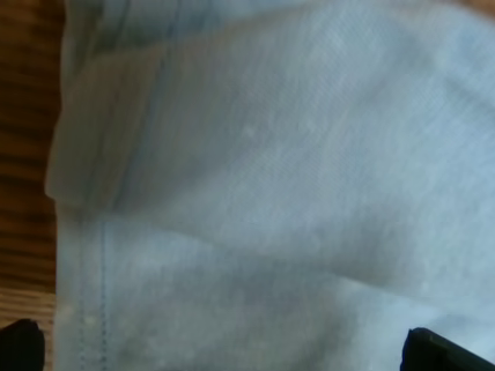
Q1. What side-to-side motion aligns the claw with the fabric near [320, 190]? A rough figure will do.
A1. It comes to 3 centimetres to the right.

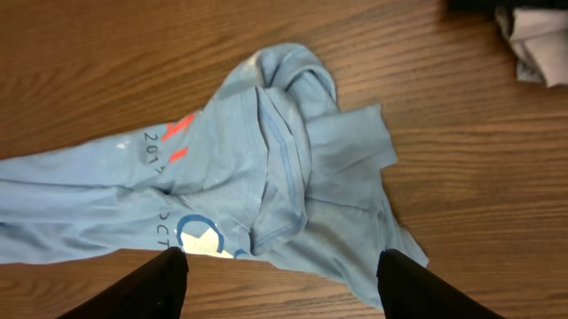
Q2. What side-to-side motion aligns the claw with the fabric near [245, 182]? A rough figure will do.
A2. It comes to 4 centimetres to the left.

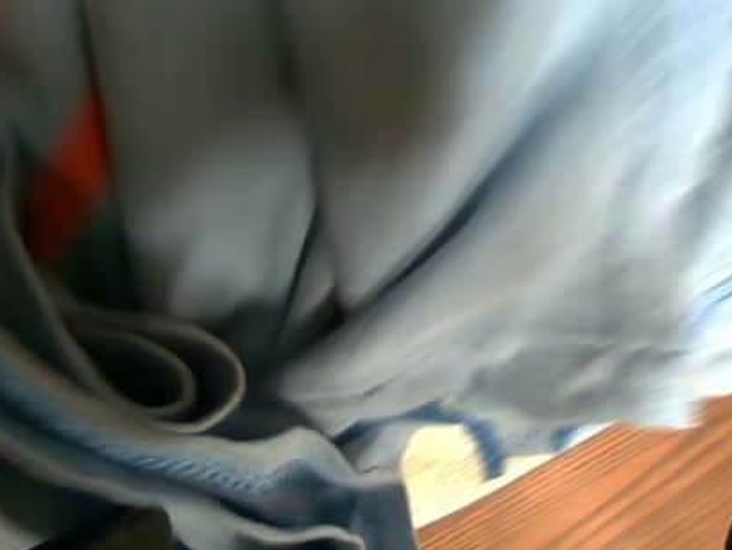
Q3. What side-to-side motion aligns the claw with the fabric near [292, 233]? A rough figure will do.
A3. It comes to 3 centimetres to the left.

